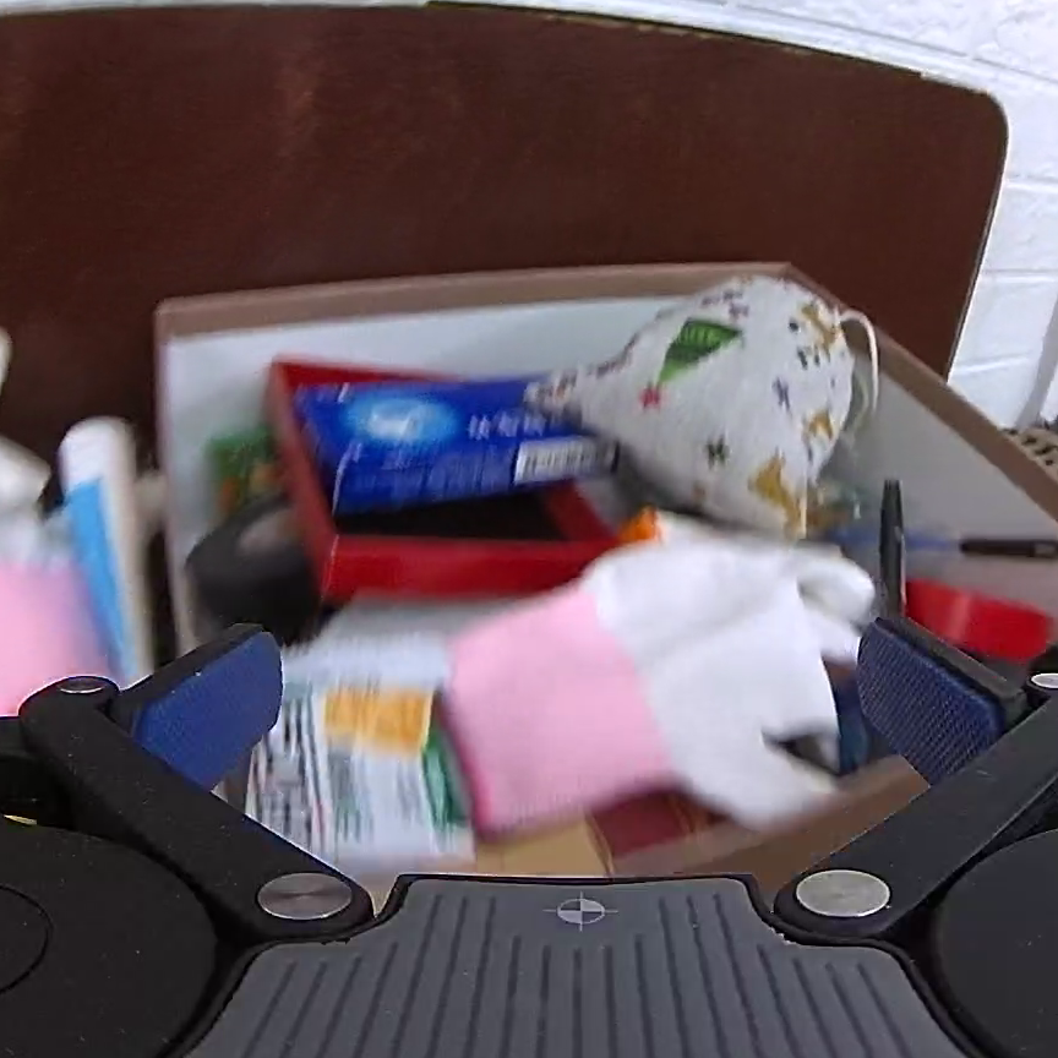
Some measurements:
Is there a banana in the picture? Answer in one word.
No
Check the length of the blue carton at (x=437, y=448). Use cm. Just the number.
9.5
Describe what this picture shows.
An open gripper faces a cardboard box of jumbled items, including a pink and white glove, a blue carton in a red tray and a patterned cloth item, with a brown panel and a white wall behind.
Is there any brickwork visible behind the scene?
Yes, a white-painted wall.
